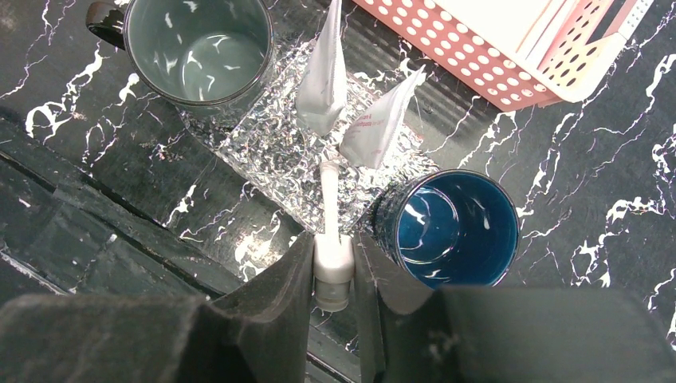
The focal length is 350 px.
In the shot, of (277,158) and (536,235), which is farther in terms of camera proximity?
(536,235)

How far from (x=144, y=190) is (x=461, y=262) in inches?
10.86

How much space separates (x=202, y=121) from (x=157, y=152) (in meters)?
0.05

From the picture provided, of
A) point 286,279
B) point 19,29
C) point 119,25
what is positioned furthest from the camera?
point 19,29

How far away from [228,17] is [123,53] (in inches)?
4.23

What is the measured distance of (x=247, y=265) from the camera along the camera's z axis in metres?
0.31

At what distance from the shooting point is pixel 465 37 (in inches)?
10.12

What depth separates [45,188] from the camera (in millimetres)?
292

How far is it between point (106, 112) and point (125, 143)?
1.21 inches

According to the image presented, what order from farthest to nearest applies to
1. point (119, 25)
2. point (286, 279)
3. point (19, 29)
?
point (19, 29) > point (119, 25) > point (286, 279)

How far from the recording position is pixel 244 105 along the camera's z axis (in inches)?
9.18

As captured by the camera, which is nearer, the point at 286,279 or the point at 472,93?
the point at 286,279

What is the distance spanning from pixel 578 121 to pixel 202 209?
36.7 centimetres

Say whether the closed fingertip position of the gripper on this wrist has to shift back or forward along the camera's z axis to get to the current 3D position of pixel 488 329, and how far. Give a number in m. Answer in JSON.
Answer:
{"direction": "back", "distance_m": 0.111}

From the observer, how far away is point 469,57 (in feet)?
0.90

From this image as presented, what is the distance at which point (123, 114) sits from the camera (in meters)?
0.29

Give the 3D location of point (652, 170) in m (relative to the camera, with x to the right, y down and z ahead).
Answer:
(0.317, -0.025, 0.346)

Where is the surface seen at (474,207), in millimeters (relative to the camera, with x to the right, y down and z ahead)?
(109, 10, 278)

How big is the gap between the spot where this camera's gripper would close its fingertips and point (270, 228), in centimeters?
16.7

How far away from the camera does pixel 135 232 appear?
30.0 centimetres

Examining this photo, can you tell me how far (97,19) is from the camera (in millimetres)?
218

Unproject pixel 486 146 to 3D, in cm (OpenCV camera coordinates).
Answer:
(14.1, -4.6, 32.8)

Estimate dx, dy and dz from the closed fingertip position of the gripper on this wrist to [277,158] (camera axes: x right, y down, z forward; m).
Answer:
(-0.033, -0.042, 0.077)

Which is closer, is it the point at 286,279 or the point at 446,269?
the point at 286,279

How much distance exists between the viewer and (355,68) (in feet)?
1.03

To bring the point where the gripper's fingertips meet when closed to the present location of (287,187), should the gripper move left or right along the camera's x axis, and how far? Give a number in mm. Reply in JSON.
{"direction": "left", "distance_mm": 26}

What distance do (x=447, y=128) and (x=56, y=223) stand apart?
0.36m
